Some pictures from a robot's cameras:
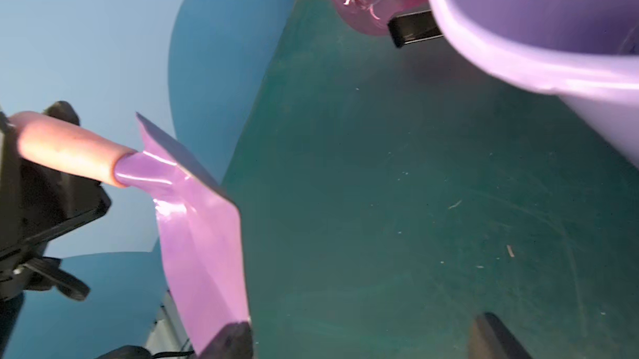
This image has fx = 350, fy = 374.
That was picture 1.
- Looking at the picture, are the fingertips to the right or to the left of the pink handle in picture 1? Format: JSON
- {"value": "right"}
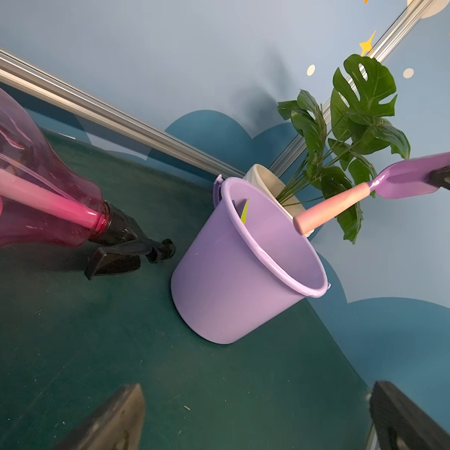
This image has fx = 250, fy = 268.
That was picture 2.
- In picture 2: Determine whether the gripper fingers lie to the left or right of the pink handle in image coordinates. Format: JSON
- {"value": "left"}
